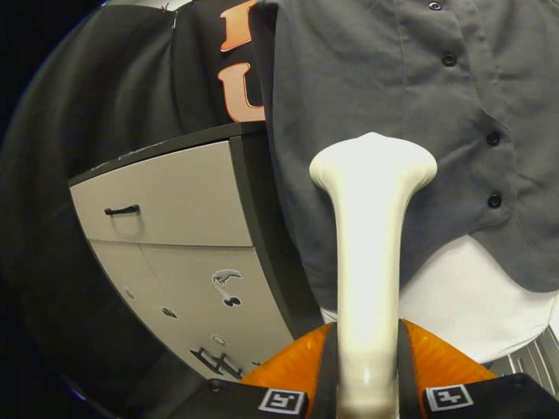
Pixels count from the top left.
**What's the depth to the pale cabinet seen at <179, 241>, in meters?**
roughly 0.400 m

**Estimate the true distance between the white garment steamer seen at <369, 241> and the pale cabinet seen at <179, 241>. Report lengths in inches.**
roughly 13.5 in

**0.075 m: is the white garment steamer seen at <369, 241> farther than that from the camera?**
yep

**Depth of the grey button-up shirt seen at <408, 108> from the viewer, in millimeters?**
roughly 217 mm

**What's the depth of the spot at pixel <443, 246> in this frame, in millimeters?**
roughly 231 mm

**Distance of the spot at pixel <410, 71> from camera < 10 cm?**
nope

